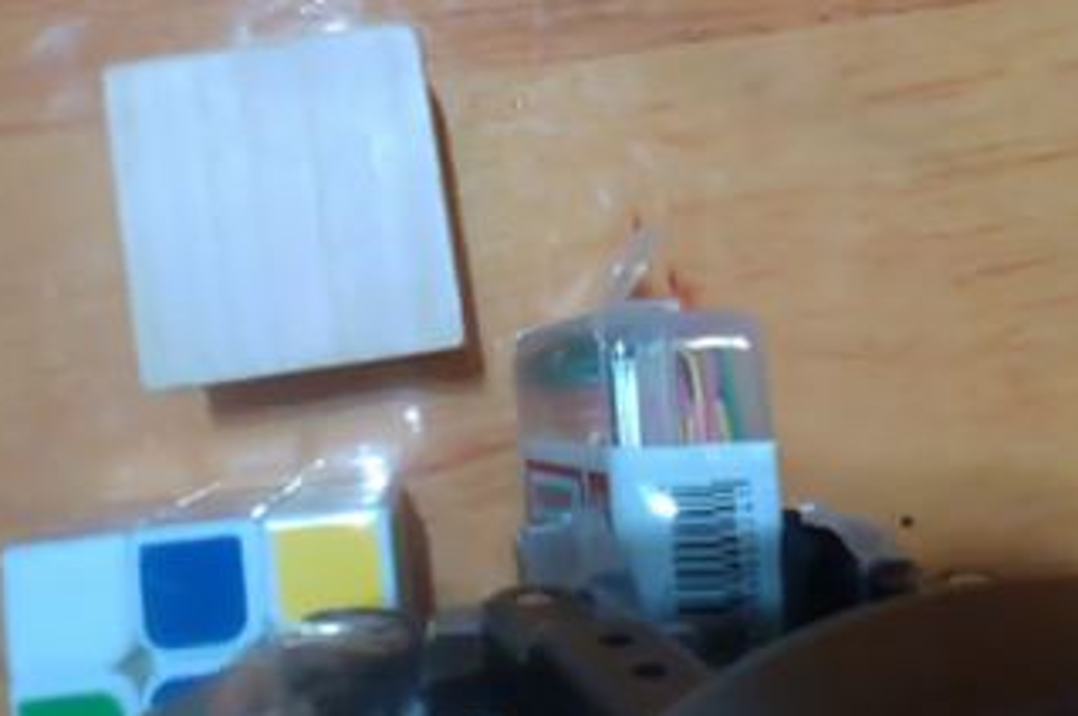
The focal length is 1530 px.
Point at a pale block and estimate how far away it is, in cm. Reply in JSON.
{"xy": [268, 136], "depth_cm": 22.8}
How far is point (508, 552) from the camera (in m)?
0.27
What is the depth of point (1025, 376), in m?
0.27
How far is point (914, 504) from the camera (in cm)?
27.1
